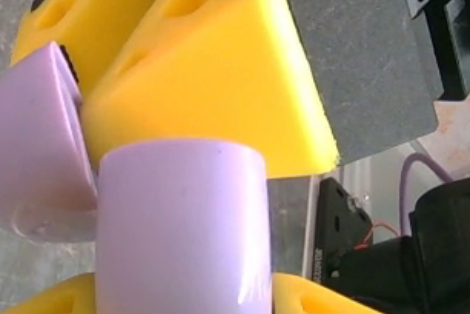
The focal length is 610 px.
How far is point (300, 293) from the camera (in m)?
0.08
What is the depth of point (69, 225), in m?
0.10
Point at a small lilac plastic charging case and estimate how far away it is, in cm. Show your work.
Position in the image: (29, 173)
Endpoints: (11, 68), (43, 240)
Size in the image = sqrt((43 - 11)**2 + (240 - 68)**2) = 175 px
Real size ~ 2.9 cm
Depth = focal length * real size / size in the image = 610 * 2.9 / 175 = 10.1 cm
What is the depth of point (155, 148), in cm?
6.6
